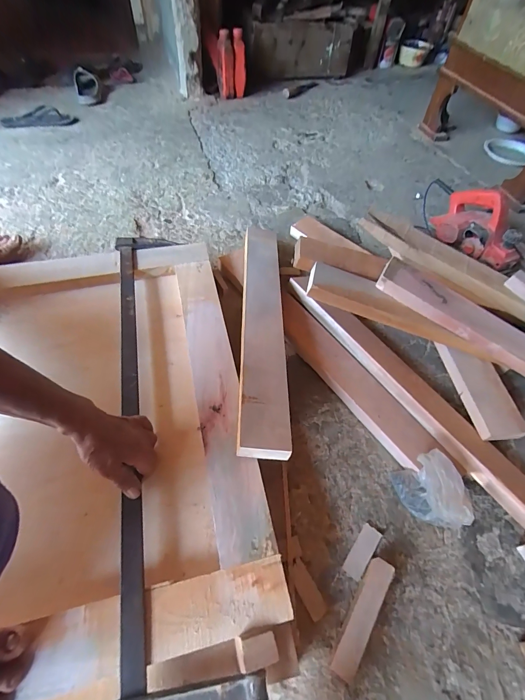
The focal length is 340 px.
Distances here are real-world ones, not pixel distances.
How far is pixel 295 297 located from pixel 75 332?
1.533ft

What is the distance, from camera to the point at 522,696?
43.4 cm

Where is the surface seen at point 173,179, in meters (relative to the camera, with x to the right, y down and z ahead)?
(-0.288, -0.554, 1.089)

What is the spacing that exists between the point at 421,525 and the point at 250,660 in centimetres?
32.8

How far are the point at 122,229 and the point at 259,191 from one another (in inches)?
17.71

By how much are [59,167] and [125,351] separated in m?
0.890

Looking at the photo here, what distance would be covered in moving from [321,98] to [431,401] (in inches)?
61.83

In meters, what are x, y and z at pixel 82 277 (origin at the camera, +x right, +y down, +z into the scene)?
(-0.386, -0.155, 0.721)

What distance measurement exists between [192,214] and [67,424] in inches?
30.64

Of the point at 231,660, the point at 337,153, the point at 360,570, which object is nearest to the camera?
the point at 231,660

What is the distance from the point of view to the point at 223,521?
1.535 feet

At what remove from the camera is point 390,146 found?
4.405ft

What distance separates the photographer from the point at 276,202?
107.3 centimetres

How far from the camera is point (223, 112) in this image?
1398 millimetres

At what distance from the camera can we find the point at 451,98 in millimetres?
1313

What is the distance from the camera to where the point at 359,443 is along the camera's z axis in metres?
0.620

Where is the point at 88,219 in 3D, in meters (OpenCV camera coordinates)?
(-0.505, -0.380, 0.972)

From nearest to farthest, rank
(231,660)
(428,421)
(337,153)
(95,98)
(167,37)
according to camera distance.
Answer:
(231,660) → (428,421) → (337,153) → (95,98) → (167,37)

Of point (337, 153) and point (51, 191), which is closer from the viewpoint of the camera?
point (51, 191)

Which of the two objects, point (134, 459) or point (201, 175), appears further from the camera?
point (201, 175)

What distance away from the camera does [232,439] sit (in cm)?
52.6

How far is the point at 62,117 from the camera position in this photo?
1282 millimetres

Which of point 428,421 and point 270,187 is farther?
point 270,187
